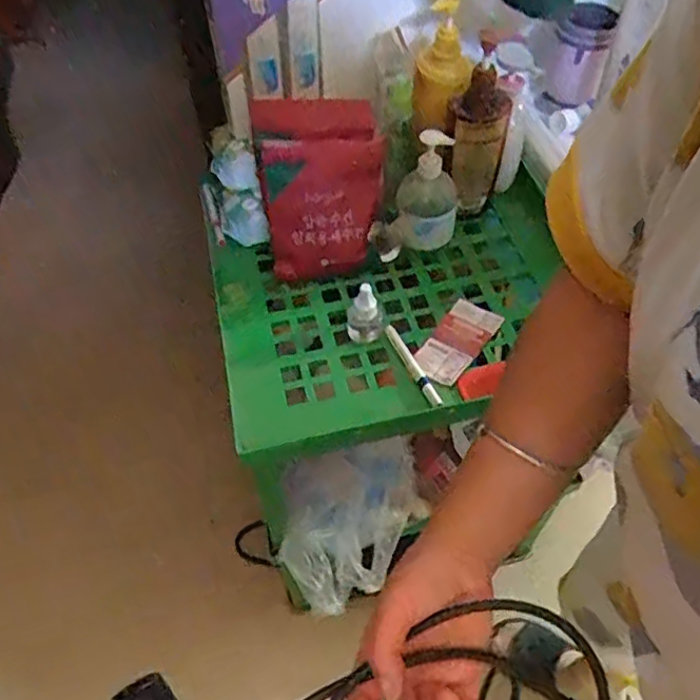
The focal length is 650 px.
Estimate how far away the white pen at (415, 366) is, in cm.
78.3
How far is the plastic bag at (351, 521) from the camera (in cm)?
89.8
